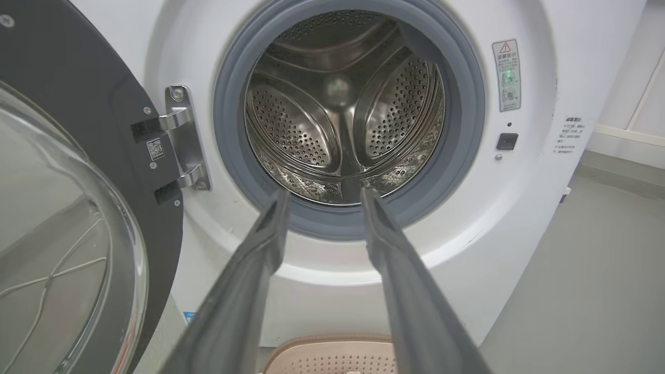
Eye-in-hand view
How far is the point at (x=359, y=85) from me, looking through this camera? 66.2 cm.
depth from camera for the point at (x=234, y=185) 36.8 cm.
What is the distance between the camera and the point at (x=574, y=355)? 52.7 cm.
How far off is the point at (x=551, y=278) from whoever took this picture? 71.1 cm.
